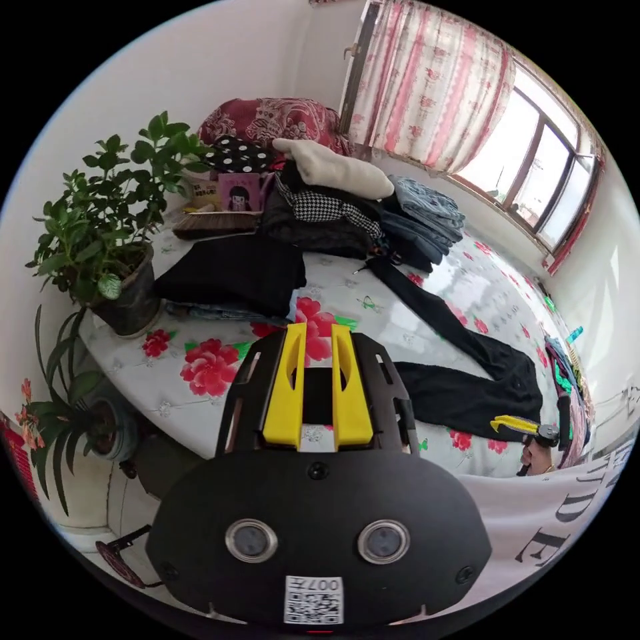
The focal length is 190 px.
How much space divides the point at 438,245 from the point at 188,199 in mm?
1216

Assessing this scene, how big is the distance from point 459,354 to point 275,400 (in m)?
0.596

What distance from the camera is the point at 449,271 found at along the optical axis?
0.758 meters

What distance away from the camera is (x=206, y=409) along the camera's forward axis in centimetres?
29.5

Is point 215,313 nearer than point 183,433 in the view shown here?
No

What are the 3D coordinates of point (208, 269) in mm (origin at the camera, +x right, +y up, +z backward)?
(-242, 119, -349)

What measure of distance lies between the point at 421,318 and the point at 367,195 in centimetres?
41.8

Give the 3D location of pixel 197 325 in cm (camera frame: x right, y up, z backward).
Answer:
(-30.3, -0.1, -40.0)

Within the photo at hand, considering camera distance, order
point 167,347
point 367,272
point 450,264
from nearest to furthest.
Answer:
1. point 167,347
2. point 367,272
3. point 450,264

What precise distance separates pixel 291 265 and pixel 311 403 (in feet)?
1.071

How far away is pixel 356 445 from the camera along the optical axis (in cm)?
6.0

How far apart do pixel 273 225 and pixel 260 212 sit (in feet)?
0.815

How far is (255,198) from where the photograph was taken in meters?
0.660

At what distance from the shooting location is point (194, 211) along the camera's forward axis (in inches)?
29.03

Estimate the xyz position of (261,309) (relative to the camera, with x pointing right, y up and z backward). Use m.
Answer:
(-0.118, 0.031, -0.360)

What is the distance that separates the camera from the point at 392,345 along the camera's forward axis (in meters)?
0.454

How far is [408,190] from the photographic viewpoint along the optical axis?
537mm

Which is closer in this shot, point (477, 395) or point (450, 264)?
point (477, 395)

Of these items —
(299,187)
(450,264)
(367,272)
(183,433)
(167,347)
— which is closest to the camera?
(183,433)

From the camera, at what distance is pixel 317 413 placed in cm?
33.0

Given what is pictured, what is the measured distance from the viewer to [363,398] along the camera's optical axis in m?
0.075

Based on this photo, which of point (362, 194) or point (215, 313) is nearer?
point (215, 313)

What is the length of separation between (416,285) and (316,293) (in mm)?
374
